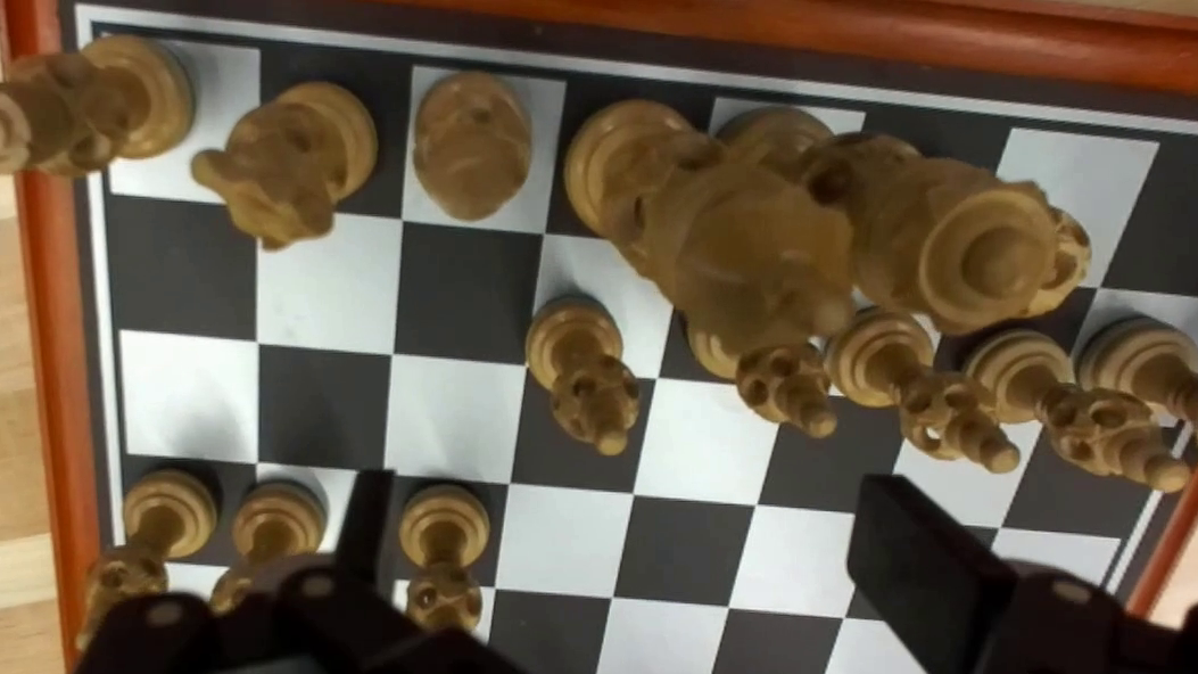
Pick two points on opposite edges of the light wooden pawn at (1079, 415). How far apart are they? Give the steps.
Actual size ≈ 1.8 cm
Endpoints: (1056, 450), (1099, 388)
Size in pixels = √((1099 − 1056)² + (450 − 388)²) = 75 px
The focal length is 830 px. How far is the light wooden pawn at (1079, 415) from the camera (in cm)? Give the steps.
Depth = focal length × actual size ÷ size in pixels = 830 × 1.8 ÷ 75 = 19.9 cm
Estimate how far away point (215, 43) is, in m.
0.213
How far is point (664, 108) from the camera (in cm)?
21.2
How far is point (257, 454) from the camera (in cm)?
26.1
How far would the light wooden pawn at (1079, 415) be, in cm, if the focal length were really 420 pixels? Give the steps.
Depth = focal length × actual size ÷ size in pixels = 420 × 1.8 ÷ 75 = 10.1 cm
